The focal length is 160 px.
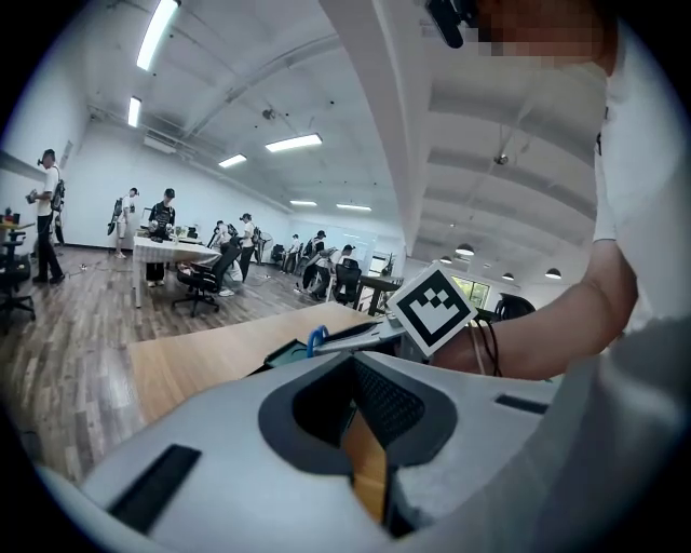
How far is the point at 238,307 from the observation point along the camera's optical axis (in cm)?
220.0

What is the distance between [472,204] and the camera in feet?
12.472

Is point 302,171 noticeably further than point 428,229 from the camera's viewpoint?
No

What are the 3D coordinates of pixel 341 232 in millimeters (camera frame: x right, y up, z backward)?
(-174, 1418, -5604)

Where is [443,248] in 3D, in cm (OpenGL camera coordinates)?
(345.9, 86.9, -531.8)

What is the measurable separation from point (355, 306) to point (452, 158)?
3.579 metres

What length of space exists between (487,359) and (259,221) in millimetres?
6973

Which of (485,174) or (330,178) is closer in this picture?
(485,174)

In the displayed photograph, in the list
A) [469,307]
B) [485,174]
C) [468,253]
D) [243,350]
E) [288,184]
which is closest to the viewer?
[469,307]

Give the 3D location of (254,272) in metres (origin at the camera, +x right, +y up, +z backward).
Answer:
(-2.872, 0.013, -4.672)

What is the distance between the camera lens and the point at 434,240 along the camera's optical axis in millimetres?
5417

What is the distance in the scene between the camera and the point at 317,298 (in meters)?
3.675

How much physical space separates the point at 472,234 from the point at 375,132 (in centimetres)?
489.6

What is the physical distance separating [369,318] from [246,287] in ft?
10.151

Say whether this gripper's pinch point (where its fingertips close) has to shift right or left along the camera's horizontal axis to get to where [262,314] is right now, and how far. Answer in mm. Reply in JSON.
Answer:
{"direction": "left", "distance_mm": 1246}

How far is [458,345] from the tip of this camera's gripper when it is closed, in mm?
117

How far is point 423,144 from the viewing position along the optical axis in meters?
2.515

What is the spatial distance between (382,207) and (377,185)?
3.174 feet

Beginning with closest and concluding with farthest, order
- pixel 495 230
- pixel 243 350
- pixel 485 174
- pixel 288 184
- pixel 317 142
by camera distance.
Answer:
pixel 243 350 < pixel 317 142 < pixel 485 174 < pixel 495 230 < pixel 288 184

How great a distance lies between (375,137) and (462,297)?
12.328 ft

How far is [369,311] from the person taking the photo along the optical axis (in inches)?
51.06

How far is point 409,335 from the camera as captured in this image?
139mm

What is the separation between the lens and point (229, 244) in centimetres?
217.0

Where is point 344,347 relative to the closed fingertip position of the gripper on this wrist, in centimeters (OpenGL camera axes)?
(-1.0, -2.8, -6.0)

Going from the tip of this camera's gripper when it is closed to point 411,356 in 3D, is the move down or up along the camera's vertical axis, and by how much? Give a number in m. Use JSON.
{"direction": "down", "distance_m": 0.028}

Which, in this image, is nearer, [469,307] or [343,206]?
[469,307]

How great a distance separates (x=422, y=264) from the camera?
17.523 feet
